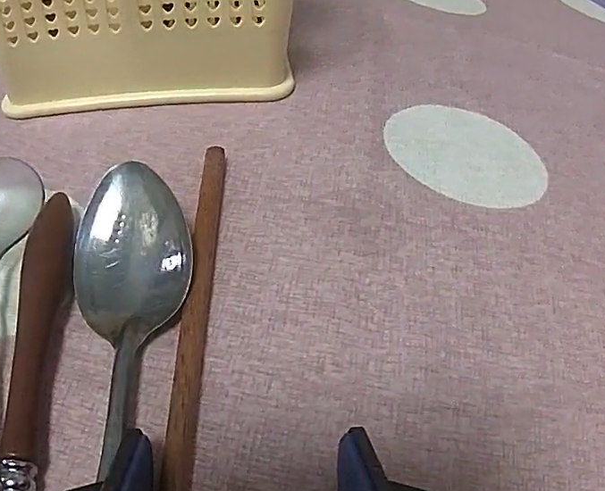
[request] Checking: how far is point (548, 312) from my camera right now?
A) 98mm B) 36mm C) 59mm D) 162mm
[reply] D)
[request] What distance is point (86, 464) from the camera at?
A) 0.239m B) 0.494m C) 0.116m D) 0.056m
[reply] C)
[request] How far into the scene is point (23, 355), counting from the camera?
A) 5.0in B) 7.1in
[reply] A)
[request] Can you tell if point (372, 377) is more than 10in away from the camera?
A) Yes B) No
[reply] B)
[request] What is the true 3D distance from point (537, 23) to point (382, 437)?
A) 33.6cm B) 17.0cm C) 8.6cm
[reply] A)
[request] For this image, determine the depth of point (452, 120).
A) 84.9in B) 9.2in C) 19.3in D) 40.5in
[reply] B)
